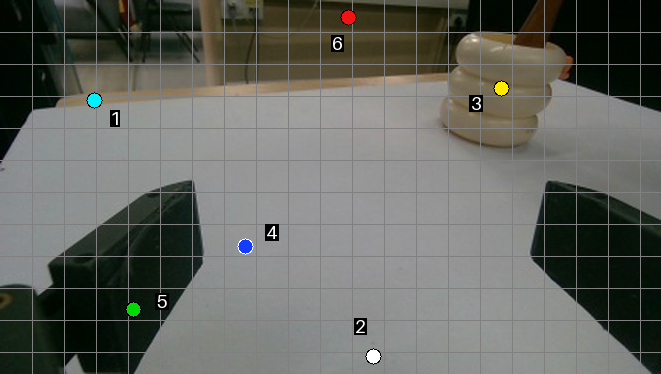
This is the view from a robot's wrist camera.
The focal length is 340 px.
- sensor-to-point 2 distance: 6.1 inches
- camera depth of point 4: 8.1 inches
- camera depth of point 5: 2.5 inches
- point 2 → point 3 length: 11.1 inches
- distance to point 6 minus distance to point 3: 49.7 inches
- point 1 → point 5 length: 18.0 inches
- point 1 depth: 16.5 inches
